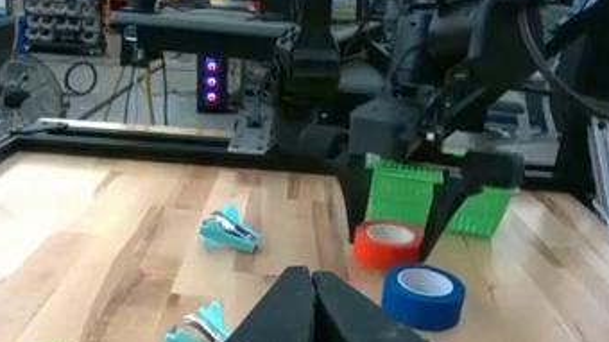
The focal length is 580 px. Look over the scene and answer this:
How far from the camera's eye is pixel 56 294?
39.8 centimetres

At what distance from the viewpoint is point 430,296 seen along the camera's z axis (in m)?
0.43

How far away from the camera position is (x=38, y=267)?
430mm

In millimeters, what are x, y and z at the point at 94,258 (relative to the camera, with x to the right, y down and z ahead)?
(-168, 70, 447)

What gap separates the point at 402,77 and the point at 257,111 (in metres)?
0.36

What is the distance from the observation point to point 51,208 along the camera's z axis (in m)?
0.54

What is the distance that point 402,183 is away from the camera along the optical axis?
1.755ft

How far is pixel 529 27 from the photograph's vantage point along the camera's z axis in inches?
16.39

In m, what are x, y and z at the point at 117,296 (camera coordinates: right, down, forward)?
(-0.134, 0.089, 0.401)

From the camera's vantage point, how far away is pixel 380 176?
538mm

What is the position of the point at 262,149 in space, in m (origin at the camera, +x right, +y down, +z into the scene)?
(-0.054, -0.026, 0.726)

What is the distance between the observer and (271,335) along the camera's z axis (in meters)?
0.07

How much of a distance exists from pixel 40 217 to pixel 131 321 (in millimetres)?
195

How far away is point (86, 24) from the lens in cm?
399.5
